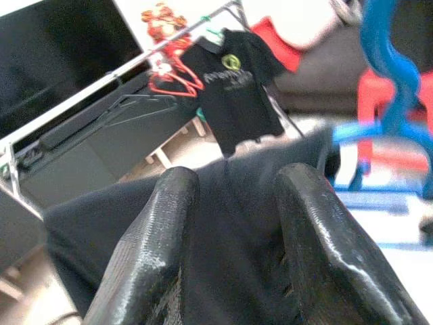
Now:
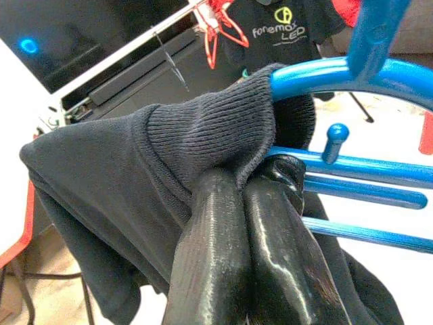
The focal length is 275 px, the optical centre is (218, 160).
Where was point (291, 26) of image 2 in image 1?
[239, 71]
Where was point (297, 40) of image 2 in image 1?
[246, 83]
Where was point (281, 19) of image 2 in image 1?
[229, 65]
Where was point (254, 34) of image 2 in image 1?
[205, 79]
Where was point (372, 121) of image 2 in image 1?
hidden
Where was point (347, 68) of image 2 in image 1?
moved
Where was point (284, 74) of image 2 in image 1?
moved
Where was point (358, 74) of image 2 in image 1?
moved
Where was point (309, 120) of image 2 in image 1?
moved
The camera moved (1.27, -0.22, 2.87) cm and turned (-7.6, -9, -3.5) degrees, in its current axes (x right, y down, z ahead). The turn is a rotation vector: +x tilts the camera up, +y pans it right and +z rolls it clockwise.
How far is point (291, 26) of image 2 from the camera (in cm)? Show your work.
Match in image 1: (239, 71)
Lens distortion: small
With the camera's turn undone = (239, 71) rotated by (7.6, 9, 3.5) degrees = (293, 28)
Shift in x = 293 - 291 = 2 px, too small to triangulate
Estimated depth ~ 103.8 cm
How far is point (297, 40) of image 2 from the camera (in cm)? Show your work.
Match in image 1: (246, 83)
Lens distortion: small
With the camera's turn undone = (246, 83) rotated by (7.6, 9, 3.5) degrees = (300, 42)
Shift in x = 300 - 297 = 3 px, too small to triangulate
Estimated depth ~ 107.0 cm
